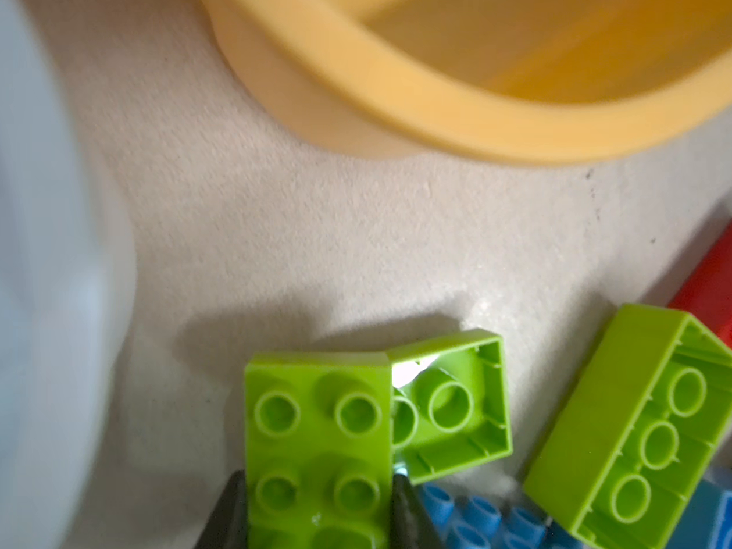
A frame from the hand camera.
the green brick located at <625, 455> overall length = 6.4 centimeters
